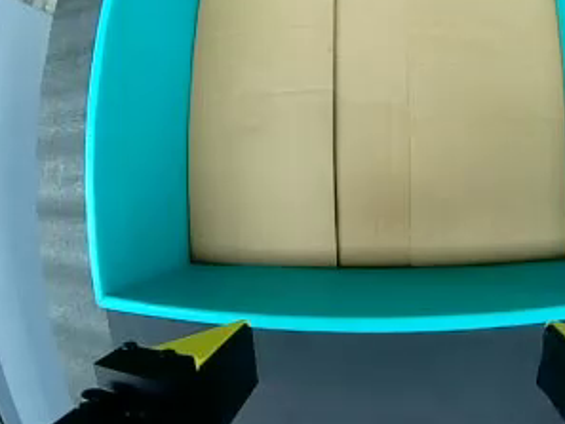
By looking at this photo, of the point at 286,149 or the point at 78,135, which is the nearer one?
the point at 286,149

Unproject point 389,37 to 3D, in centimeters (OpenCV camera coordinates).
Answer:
(8.8, -15.5, 32.2)

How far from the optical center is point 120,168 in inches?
11.25

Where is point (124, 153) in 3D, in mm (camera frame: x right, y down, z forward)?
(-123, -41, 290)

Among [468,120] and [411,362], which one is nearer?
[468,120]

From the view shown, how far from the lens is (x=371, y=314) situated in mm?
218

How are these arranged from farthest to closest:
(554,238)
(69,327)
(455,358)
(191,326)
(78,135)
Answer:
(69,327)
(78,135)
(191,326)
(455,358)
(554,238)

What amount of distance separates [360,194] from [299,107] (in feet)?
0.307

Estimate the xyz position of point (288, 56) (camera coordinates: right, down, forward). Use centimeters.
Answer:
(0.0, -13.9, 34.6)

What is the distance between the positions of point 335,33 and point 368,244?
190 millimetres

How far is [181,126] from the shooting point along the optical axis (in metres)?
0.368

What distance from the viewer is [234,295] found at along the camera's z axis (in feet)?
0.885

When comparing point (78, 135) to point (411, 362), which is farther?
point (78, 135)

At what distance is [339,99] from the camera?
1.109 feet

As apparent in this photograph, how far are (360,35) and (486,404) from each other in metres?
0.372

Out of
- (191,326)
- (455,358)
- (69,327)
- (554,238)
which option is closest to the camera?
(554,238)

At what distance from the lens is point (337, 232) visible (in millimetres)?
346

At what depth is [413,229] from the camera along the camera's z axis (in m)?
0.328

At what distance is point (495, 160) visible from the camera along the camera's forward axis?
0.304 meters

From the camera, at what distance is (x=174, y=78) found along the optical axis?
34.8 centimetres

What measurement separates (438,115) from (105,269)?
29.1cm

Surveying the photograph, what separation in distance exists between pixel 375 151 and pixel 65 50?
41.2cm
